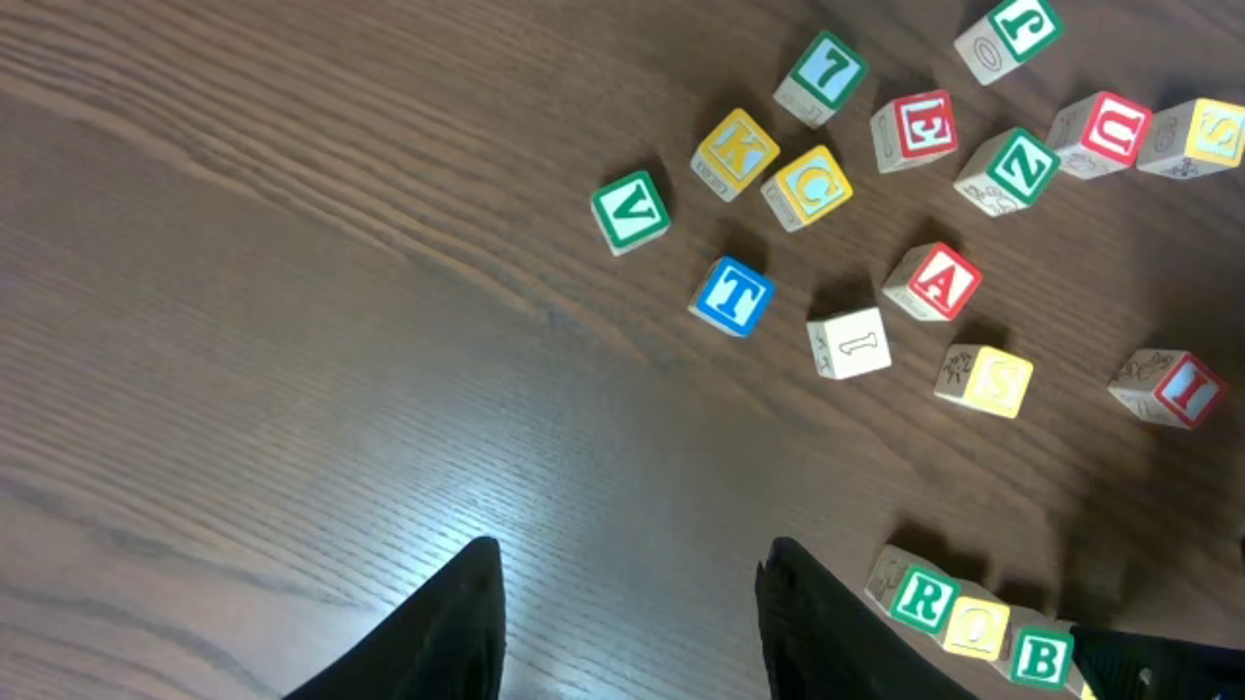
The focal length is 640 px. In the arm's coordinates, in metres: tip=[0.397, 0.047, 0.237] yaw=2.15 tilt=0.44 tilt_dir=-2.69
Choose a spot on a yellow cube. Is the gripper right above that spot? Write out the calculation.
Yellow cube: at (806, 191)
Where the gripper would land: (596, 406)
Error right in the picture ~ 0.100 m
Error up in the picture ~ 0.109 m
Picture right, in the arm's axes = (cos(yaw), sin(yaw)) = (cos(2.15), sin(2.15)) = (-0.547, 0.837)
Picture up, in the arm's axes = (-sin(yaw), cos(yaw)) = (-0.837, -0.547)
Move = error right * picture right + error up * picture up = 0.100 * (-0.547, 0.837) + 0.109 * (-0.837, -0.547) = (-0.146, 0.024) m
Goal = tip + move = (0.397, 0.047) + (-0.146, 0.024) = (0.251, 0.071) m
Distance to move = sqrt((-0.146)**2 + 0.024**2) = 0.148 m
Lined up (within 0.02 m)? 0.148 >= 0.02, so no
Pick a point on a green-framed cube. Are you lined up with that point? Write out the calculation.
Green-framed cube: at (629, 207)
Where the gripper would land: (596, 406)
Error right in the picture ~ 0.014 m
Error up in the picture ~ 0.100 m
Picture right, in the arm's axes = (cos(yaw), sin(yaw)) = (cos(2.15), sin(2.15)) = (-0.547, 0.837)
Picture up, in the arm's axes = (-sin(yaw), cos(yaw)) = (-0.837, -0.547)
Move = error right * picture right + error up * picture up = 0.014 * (-0.547, 0.837) + 0.100 * (-0.837, -0.547) = (-0.091, -0.043) m
Goal = tip + move = (0.397, 0.047) + (-0.091, -0.043) = (0.306, 0.004) m
Distance to move = sqrt((-0.091)**2 + (-0.043)**2) = 0.101 m
Lined up (within 0.02 m)? 0.101 >= 0.02, so no
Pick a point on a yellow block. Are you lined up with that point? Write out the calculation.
Yellow block: at (996, 389)
Where the gripper would land: (596, 406)
Error right in the picture ~ 0.201 m
Error up in the picture ~ 0.013 m
Picture right, in the arm's axes = (cos(yaw), sin(yaw)) = (cos(2.15), sin(2.15)) = (-0.547, 0.837)
Picture up, in the arm's axes = (-sin(yaw), cos(yaw)) = (-0.837, -0.547)
Move = error right * picture right + error up * picture up = 0.201 * (-0.547, 0.837) + 0.013 * (-0.837, -0.547) = (-0.121, 0.161) m
Goal = tip + move = (0.397, 0.047) + (-0.121, 0.161) = (0.276, 0.208) m
Distance to move = sqrt((-0.121)**2 + 0.161**2) = 0.201 m
Lined up (within 0.02 m)? 0.201 >= 0.02, so no
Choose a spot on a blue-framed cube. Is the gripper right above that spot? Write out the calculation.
Blue-framed cube: at (736, 290)
Where the gripper would land: (596, 406)
Error right in the picture ~ 0.067 m
Error up in the picture ~ 0.060 m
Picture right, in the arm's axes = (cos(yaw), sin(yaw)) = (cos(2.15), sin(2.15)) = (-0.547, 0.837)
Picture up, in the arm's axes = (-sin(yaw), cos(yaw)) = (-0.837, -0.547)
Move = error right * picture right + error up * picture up = 0.067 * (-0.547, 0.837) + 0.060 * (-0.837, -0.547) = (-0.087, 0.023) m
Goal = tip + move = (0.397, 0.047) + (-0.087, 0.023) = (0.310, 0.070) m
Distance to move = sqrt((-0.087)**2 + 0.023**2) = 0.090 m
Lined up (within 0.02 m)? 0.090 >= 0.02, so no
